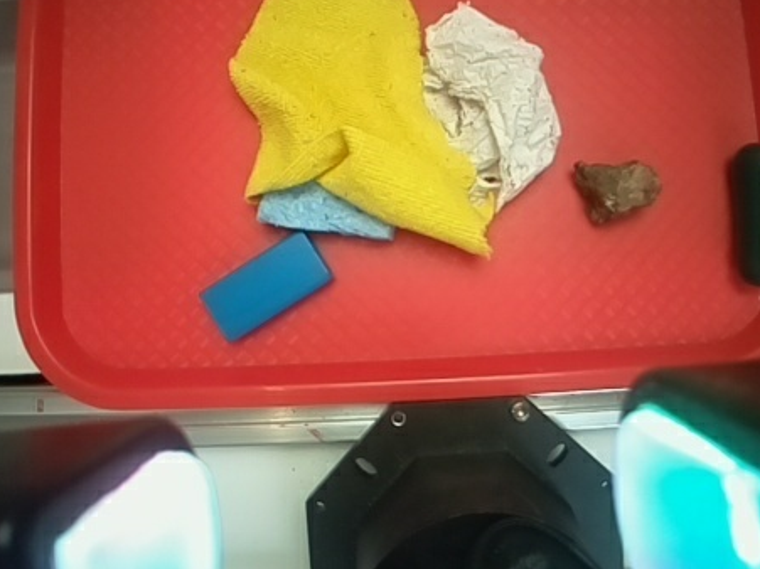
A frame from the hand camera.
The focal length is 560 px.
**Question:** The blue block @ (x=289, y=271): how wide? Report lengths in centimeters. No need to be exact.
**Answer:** I'd put it at 3 centimeters.

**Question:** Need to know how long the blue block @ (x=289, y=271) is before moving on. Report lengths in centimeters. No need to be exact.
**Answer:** Best guess, 6 centimeters.

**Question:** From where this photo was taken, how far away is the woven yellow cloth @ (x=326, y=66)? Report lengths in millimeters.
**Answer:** I'd estimate 289 millimeters.

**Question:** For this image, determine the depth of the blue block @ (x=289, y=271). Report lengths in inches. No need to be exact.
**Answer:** Roughly 11 inches.

